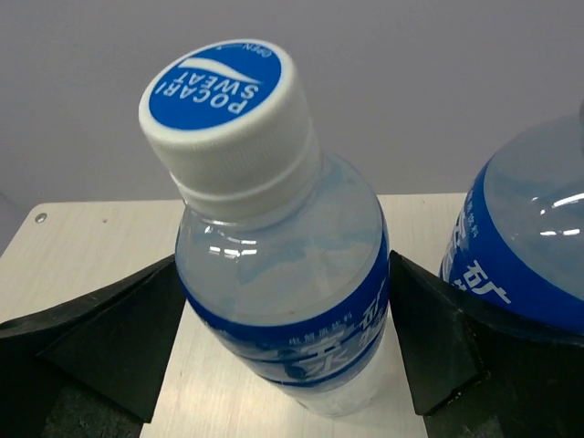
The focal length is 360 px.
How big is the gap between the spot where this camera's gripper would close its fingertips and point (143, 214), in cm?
23.4

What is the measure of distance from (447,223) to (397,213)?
1.49 inches

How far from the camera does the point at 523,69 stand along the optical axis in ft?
1.212

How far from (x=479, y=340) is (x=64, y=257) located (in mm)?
356

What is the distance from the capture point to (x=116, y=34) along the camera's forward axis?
1.275ft

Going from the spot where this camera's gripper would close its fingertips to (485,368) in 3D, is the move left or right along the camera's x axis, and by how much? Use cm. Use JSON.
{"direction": "right", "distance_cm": 4.1}

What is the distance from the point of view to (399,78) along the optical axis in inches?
15.53

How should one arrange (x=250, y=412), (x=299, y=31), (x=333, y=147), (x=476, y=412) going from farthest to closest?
(x=333, y=147) > (x=299, y=31) > (x=250, y=412) > (x=476, y=412)

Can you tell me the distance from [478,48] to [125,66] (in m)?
0.392

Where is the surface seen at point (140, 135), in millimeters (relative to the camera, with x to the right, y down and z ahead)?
(-230, -118, 516)

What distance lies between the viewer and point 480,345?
0.071 meters

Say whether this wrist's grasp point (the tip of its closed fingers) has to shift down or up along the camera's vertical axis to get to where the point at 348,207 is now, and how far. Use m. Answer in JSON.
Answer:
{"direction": "up", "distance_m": 0.021}

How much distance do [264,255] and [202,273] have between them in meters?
0.019

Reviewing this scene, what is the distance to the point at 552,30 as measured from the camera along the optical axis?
335mm

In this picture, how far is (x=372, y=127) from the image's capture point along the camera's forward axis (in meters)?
0.456

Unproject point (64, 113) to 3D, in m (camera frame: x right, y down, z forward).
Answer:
(-0.328, -0.145, 0.496)

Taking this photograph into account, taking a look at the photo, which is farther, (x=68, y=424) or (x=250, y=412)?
(x=250, y=412)

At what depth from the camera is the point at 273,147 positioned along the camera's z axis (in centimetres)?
6.8

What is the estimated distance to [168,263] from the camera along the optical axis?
0.425ft

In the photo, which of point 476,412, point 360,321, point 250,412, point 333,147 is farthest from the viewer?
point 333,147

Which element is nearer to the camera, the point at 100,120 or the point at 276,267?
the point at 276,267

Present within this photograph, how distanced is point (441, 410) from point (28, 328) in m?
0.096

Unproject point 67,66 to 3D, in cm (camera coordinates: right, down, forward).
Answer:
(-28.2, -18.4, 43.1)

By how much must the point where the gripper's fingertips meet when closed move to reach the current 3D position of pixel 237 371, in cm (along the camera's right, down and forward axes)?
(-3.6, 8.5, 9.0)

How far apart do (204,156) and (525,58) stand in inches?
16.24

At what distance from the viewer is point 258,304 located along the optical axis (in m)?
0.089

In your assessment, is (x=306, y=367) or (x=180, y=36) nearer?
(x=306, y=367)
